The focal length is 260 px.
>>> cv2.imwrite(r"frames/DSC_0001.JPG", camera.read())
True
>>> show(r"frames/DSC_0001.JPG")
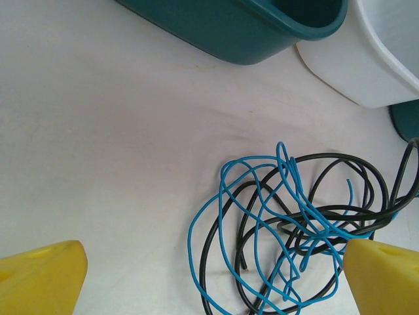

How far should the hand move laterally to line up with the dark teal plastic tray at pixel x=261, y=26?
2.5 cm to the right.
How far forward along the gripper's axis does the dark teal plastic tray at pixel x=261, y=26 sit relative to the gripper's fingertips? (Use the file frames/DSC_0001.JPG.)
About 8.0 cm.
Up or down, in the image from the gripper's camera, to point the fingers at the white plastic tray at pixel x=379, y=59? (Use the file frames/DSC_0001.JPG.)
Up.
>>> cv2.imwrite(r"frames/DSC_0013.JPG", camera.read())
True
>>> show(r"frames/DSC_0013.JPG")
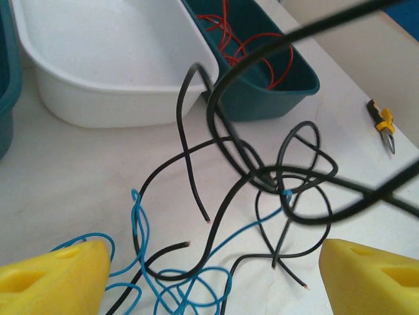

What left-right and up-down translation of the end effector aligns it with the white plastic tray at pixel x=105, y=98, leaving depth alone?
8.0 cm to the left, then 2.9 cm up.
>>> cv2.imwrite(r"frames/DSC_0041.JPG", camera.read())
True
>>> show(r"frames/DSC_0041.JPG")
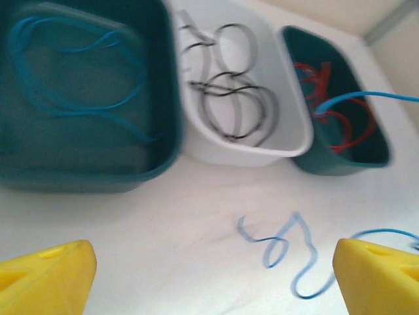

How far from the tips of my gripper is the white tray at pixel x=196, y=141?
About 16.5 cm.
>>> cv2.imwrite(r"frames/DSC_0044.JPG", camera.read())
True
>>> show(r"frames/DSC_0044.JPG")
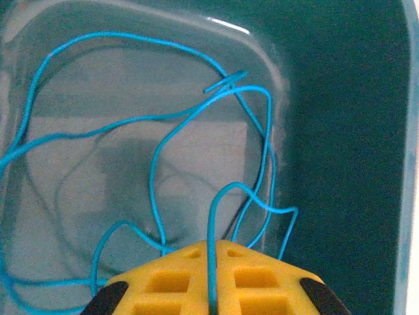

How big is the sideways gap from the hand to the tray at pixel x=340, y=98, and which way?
5.5 cm to the right.
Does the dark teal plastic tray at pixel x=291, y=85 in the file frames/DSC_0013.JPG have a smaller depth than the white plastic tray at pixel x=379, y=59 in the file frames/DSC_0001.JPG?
No.
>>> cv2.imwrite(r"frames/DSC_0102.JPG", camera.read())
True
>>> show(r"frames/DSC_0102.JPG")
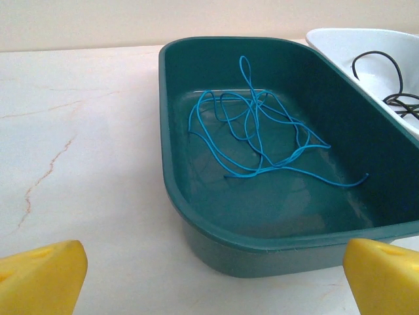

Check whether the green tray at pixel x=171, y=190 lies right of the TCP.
No.
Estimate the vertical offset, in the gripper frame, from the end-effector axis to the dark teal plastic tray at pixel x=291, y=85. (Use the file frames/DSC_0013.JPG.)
0.3 cm up.
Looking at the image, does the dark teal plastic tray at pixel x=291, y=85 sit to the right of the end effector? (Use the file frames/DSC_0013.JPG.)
Yes.
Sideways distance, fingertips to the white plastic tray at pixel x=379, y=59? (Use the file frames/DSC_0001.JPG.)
12.2 cm to the right.
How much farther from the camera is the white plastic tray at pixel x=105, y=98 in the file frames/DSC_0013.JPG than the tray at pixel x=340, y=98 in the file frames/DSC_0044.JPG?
7.7 cm.
